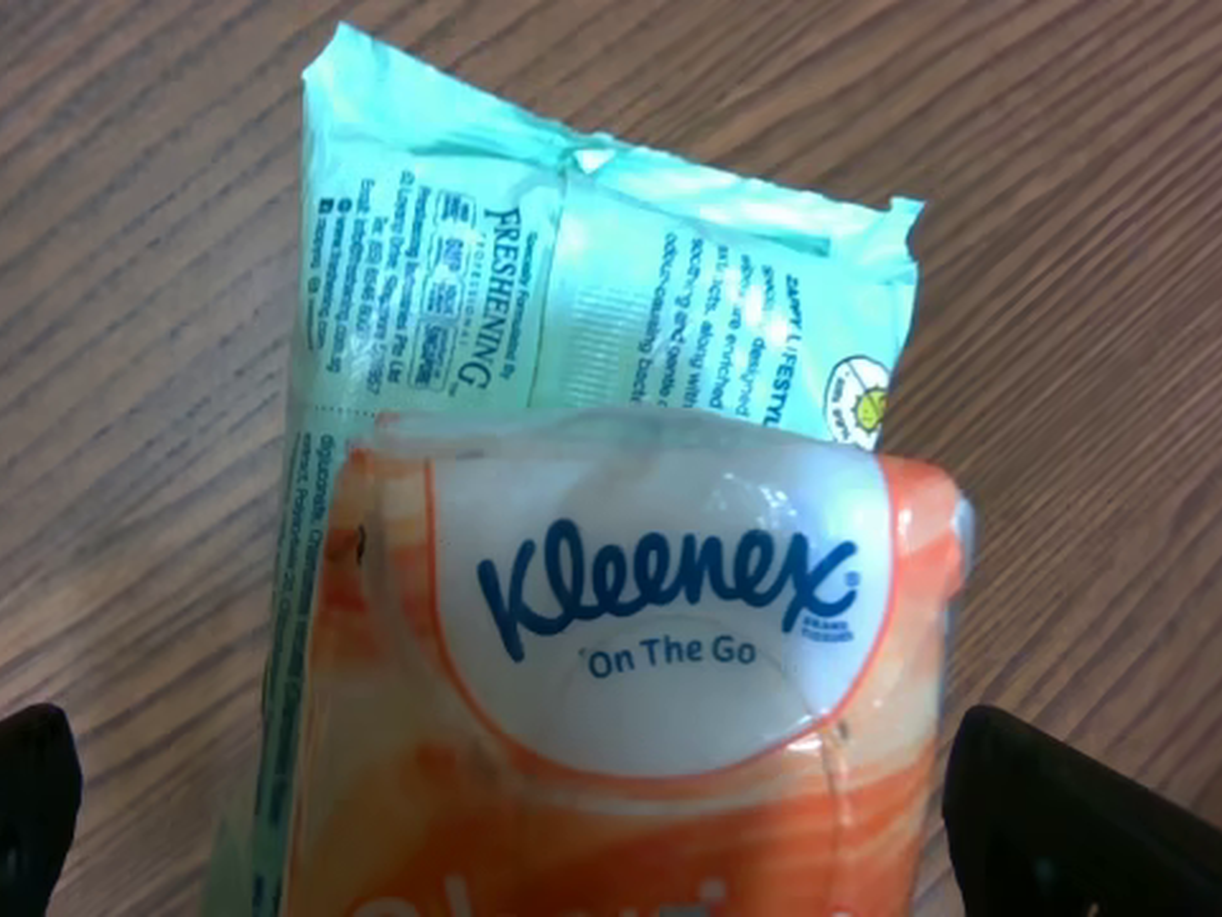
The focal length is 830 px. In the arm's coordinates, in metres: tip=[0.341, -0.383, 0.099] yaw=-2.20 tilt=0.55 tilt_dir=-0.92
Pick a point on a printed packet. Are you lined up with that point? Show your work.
Printed packet: at (551, 268)
Going straight down, the gripper lands at: (491, 754)
Offset right in the image ≈ 0.004 m
Offset up in the image ≈ 0.055 m
Image right, in the arm's axes = (cos(yaw), sin(yaw)) = (cos(-2.20), sin(-2.20)) = (-0.589, -0.808)
Image up, in the arm's axes = (-sin(yaw), cos(yaw)) = (0.808, -0.589)
Move = offset right * image right + offset up * image up = 0.004 * (-0.589, -0.808) + 0.055 * (0.808, -0.589) = (0.042, -0.036) m
Target = tip + move = (0.341, -0.383) + (0.042, -0.036) = (0.383, -0.419) m
Distance to move = sqrt(0.042^2 + (-0.036)^2) = 0.055 m
Lined up (within 0.02 m)? 0.055 >= 0.02, so no
